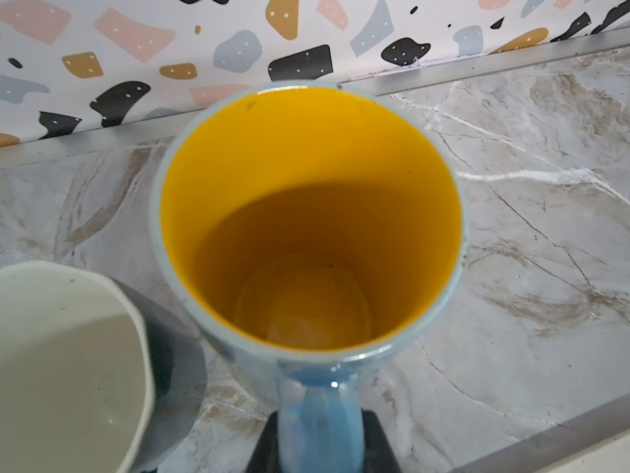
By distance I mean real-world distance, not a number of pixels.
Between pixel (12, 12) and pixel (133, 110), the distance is 0.089m.
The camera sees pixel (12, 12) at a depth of 0.204m.
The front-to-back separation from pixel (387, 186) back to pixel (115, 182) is 0.134m.
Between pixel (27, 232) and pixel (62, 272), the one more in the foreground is pixel (62, 272).
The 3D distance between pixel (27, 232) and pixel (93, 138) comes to 0.085m.
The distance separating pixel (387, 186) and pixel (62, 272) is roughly 0.117m.
